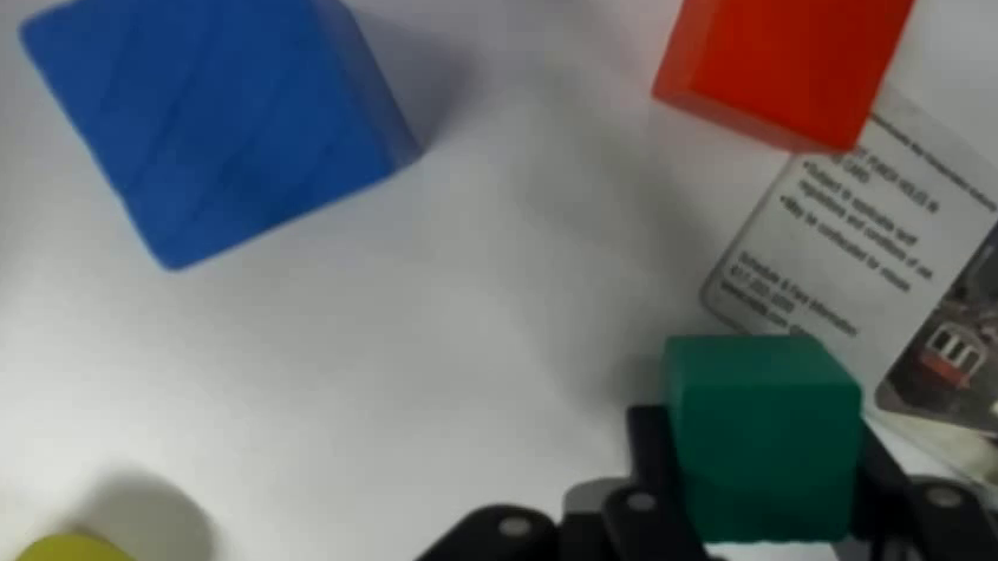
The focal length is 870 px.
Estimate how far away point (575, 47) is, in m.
0.155
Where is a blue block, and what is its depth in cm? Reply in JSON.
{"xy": [207, 64], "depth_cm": 9.6}
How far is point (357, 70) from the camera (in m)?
0.110
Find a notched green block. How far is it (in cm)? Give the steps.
Pixel: (763, 395)
Edges: (674, 438), (860, 438)
Apparent size = 860 − 674 = 186 px
Actual size ≈ 3.0 cm
Depth = focal length × actual size ÷ apparent size = 870 × 3.0 ÷ 186 = 14.0 cm
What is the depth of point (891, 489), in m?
0.135
